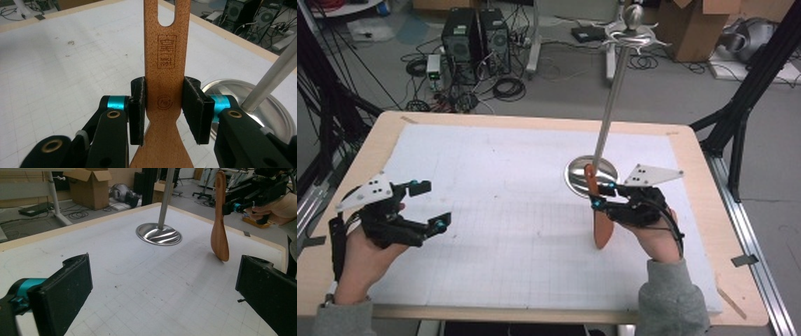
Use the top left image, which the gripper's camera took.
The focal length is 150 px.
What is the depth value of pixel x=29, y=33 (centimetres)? Close to 42.6 cm.
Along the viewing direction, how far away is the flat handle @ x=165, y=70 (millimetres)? Depth: 91 mm.
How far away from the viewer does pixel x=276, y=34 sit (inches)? Pixel x=276, y=34 sits about 64.0 in away.
